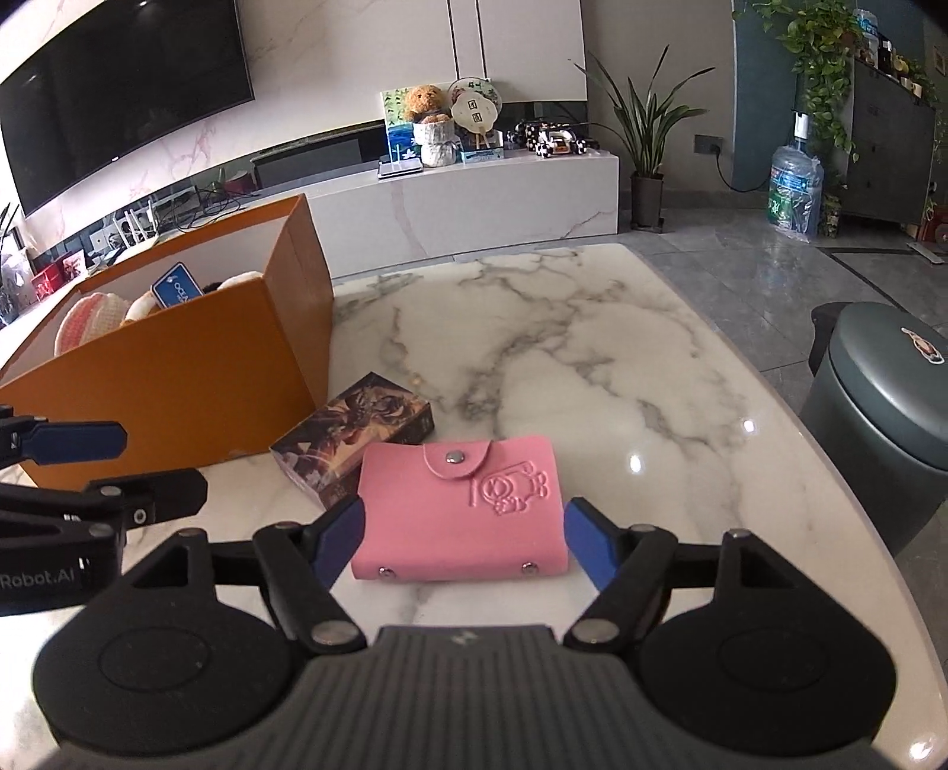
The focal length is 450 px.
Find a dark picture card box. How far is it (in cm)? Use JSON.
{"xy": [356, 442], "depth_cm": 24.2}
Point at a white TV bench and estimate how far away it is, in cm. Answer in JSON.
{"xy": [474, 196], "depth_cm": 134.0}
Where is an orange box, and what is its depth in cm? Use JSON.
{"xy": [178, 379], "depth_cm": 22.6}
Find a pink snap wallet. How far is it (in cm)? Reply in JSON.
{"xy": [466, 510], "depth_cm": 20.6}
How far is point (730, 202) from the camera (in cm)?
170.8
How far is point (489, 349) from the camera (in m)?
0.336
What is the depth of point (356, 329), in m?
0.379
